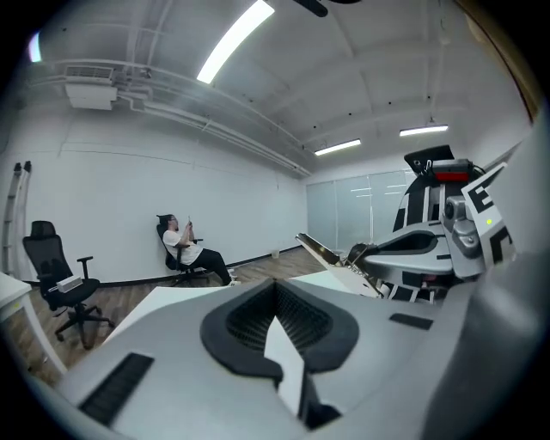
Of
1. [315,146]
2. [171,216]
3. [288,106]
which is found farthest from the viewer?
[315,146]

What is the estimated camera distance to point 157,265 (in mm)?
1563

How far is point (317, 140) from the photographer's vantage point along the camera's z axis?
351.9 cm

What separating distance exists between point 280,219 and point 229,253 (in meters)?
1.816

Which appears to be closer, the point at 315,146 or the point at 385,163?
the point at 385,163

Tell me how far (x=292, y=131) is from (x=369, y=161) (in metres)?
2.410

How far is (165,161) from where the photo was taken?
5.485ft

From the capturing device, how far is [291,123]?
295.0 cm

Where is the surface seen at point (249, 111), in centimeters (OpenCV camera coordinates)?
(-50.1, -228.4, 227.9)

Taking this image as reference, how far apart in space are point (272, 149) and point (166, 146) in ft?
8.342

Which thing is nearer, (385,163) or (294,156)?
(385,163)

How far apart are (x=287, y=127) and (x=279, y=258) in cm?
357.9

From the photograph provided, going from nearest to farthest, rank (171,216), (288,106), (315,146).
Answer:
(171,216) → (288,106) → (315,146)

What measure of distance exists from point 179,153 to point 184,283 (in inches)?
86.49

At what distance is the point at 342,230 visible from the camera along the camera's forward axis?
12.046 feet

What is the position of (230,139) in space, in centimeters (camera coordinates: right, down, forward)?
(-82.6, -153.3, 223.4)

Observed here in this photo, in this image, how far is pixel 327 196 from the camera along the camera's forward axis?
13.030ft

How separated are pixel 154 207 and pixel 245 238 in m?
1.885

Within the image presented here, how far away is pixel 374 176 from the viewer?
3012mm

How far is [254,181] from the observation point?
3114mm

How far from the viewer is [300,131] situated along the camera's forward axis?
129.39 inches

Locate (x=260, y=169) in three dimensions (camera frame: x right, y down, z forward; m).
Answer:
(-0.324, -1.272, 3.268)

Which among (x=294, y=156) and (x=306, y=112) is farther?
(x=294, y=156)
